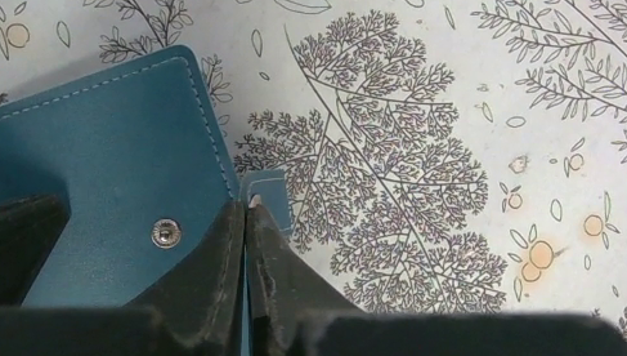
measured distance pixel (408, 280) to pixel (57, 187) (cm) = 12.7
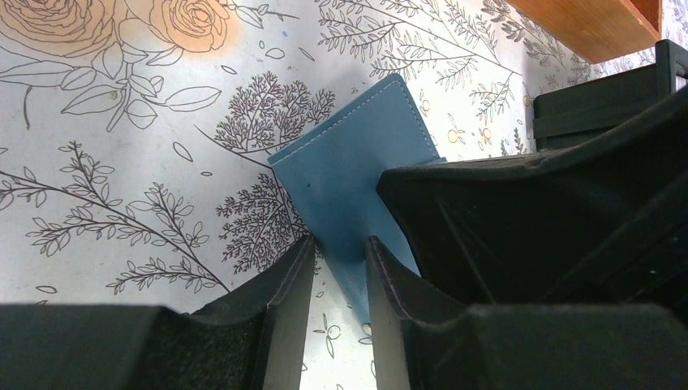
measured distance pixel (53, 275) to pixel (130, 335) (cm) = 10.2
